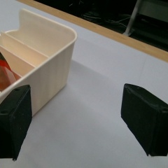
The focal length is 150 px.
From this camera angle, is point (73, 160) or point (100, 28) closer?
point (73, 160)

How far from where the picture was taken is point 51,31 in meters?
0.226

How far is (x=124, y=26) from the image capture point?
1.810 metres

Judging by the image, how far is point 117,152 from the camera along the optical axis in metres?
0.202

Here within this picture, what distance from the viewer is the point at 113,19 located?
1865 millimetres

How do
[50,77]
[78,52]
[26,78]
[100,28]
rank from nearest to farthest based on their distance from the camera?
1. [26,78]
2. [50,77]
3. [78,52]
4. [100,28]

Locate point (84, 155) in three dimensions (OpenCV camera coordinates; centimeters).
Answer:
(0.0, 8.9, 19.2)

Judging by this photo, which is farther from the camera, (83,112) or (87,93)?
(87,93)

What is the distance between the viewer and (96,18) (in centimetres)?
184.1

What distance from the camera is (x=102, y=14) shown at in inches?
74.85

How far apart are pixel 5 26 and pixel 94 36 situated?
22.0 cm

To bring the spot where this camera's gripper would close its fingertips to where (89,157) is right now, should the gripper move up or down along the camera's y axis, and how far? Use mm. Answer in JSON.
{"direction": "down", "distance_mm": 85}

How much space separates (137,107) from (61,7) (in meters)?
1.740

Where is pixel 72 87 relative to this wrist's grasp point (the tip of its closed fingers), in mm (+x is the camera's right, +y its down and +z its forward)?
(-14, 0, 147)

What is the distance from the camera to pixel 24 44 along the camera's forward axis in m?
0.220

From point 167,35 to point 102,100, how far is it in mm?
1885

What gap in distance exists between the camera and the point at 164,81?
0.306 metres

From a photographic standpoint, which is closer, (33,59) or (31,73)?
(31,73)

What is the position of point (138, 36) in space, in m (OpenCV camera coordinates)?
(0.578, -0.519, 1.728)

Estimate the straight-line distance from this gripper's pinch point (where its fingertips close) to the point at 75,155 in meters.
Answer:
0.113

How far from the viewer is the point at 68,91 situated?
0.832 feet

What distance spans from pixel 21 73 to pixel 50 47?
63 millimetres

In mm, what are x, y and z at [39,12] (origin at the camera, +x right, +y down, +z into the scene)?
(-128, -205, 424)

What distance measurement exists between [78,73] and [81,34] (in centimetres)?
13.6

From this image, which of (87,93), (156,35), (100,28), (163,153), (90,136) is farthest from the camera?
(156,35)

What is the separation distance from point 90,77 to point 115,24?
1717mm

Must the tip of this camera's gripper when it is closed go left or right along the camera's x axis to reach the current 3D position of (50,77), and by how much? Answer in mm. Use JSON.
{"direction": "left", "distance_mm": 35}
